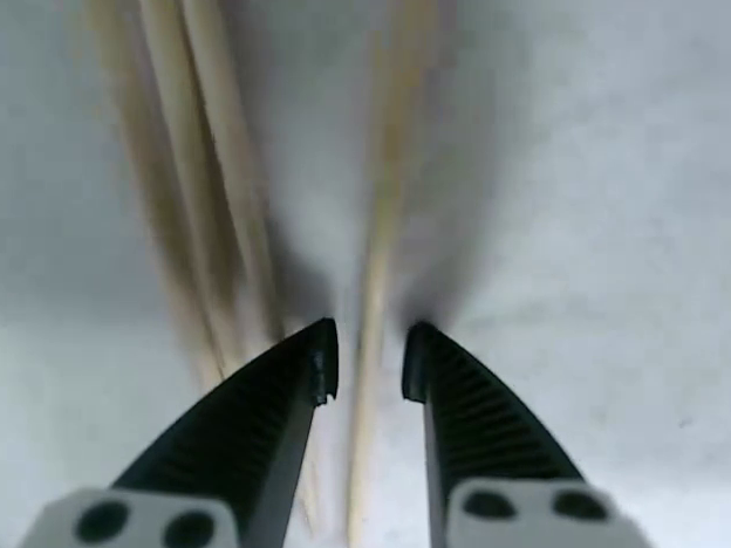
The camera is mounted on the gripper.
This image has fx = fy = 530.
### Next: depth of the surface at x=66, y=483 minus depth of the others at x=200, y=170. (Unit: centimetres)
The depth offset of the surface at x=66, y=483 relative to the others at x=200, y=170 is 7.4 cm.

### What is the Euclidean distance between the surface at x=647, y=313 and the others at x=200, y=170? (Unit: centimetres)
From the surface at x=647, y=313 to the others at x=200, y=170 it is 10.0 cm.

### How far into the scene is the surface at x=647, y=313, counting from the camera? (Unit: centimetres)
The camera sees the surface at x=647, y=313 at a depth of 11.6 cm.

